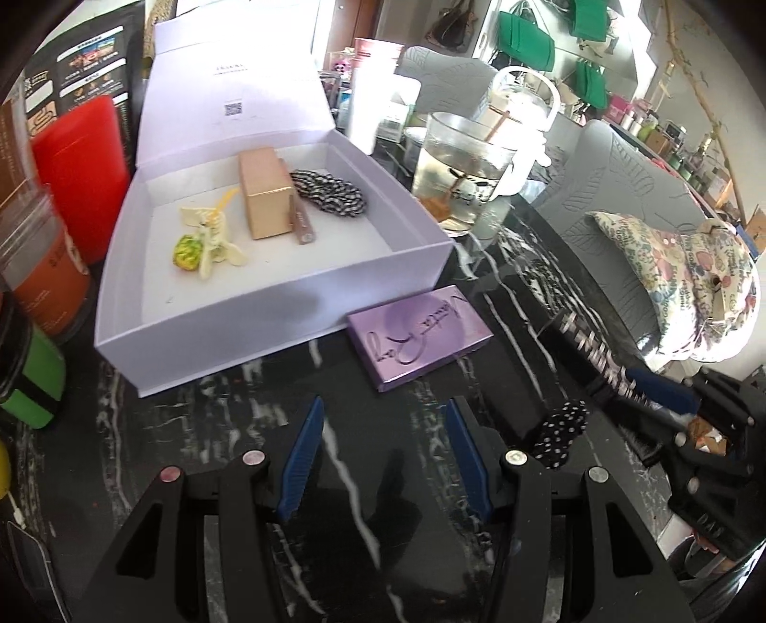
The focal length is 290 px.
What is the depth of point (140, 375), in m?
0.125
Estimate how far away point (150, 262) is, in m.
0.190
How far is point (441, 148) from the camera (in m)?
0.209
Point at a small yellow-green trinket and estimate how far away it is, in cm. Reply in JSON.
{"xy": [187, 254], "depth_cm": 17.7}
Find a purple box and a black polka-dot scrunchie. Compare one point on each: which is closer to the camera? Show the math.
Purple box: pixel (405, 338), depth ≈ 18.2 cm
Black polka-dot scrunchie: pixel (333, 195), depth ≈ 24.6 cm
Depths: 18.2 < 24.6
Closer: purple box
